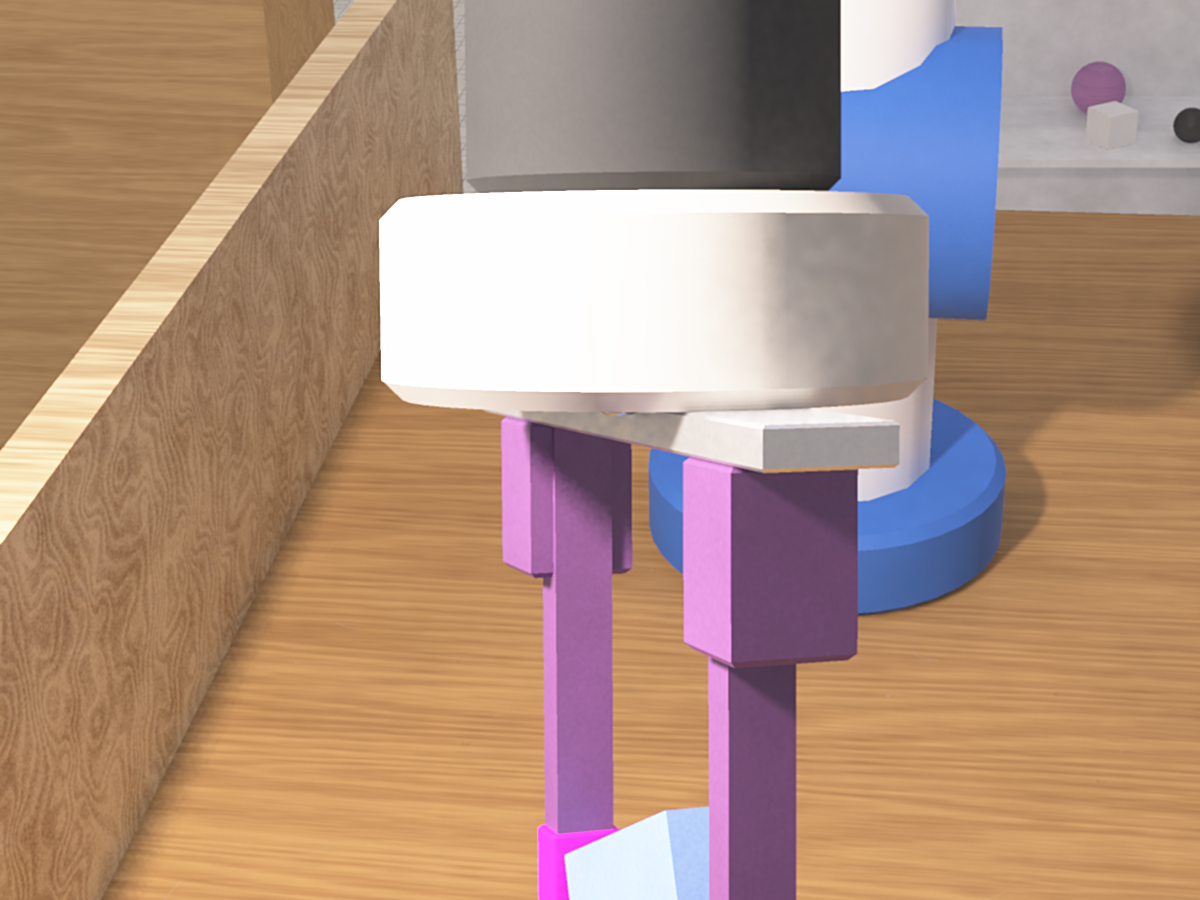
For this image, determine the depth of point (932, 474). 33.5 inches
For this image, determine the depth of point (627, 631). 32.3 inches
For this image, determine the depth of point (964, 7). 108.6 inches
For this image, determine the depth of point (953, 538). 32.4 inches
For this image, determine the depth of point (331, 777). 29.3 inches
For this image, determine the depth of point (664, 486). 33.5 inches
